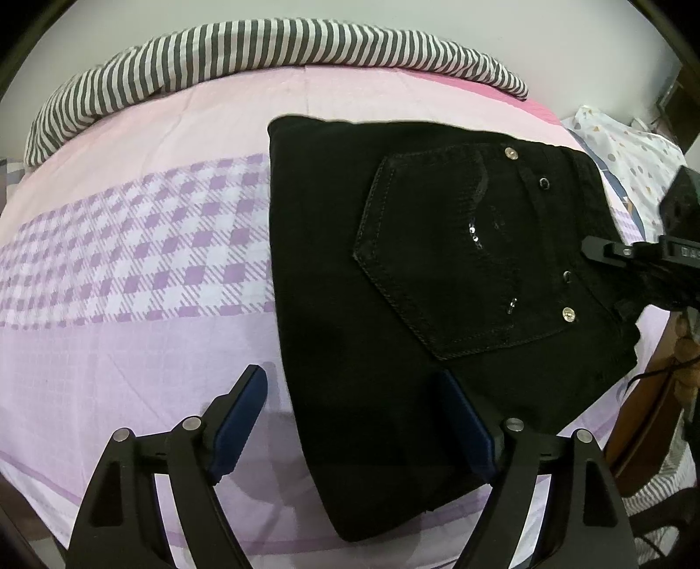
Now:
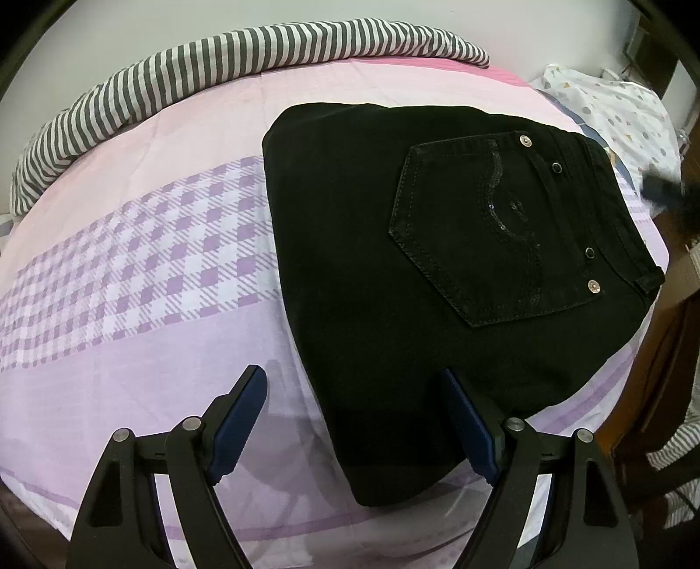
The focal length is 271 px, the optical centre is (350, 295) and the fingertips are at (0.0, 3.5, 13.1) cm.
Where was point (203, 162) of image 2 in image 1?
[238, 147]
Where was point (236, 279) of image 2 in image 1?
[264, 281]
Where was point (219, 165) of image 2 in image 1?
[255, 153]
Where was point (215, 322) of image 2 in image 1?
[235, 323]
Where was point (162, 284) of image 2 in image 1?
[180, 272]
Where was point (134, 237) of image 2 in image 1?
[153, 213]
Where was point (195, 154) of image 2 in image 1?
[230, 137]
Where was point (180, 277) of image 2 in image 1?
[201, 267]
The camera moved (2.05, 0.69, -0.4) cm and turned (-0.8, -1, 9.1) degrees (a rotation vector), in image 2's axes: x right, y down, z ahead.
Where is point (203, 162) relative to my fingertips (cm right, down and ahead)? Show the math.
In image 1: (238, 147)
Lens distortion: too large to triangulate
Depth by eye ≈ 19.7 cm
Right of the camera ≈ -13.3 cm
Down from the camera ≈ -12.0 cm
From the fingertips = (right, down, depth) - fingertips = (-13.3, -12.0, 19.7) - (0.0, 3.5, 13.1) = (-13.3, -15.5, 6.6) cm
Is that point where the fingertips would close? no
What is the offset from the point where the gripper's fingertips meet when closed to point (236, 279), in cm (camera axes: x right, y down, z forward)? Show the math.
In image 1: (264, 281)
Lens distortion: too large to triangulate
Depth by eye ≈ 15.0 cm
Right of the camera ≈ -6.7 cm
Down from the camera ≈ -0.9 cm
From the fingertips = (right, down, depth) - fingertips = (-6.7, -0.9, 15.0) - (0.0, 3.5, 13.1) = (-6.7, -4.4, 1.9) cm
Is that point where the fingertips would close? no
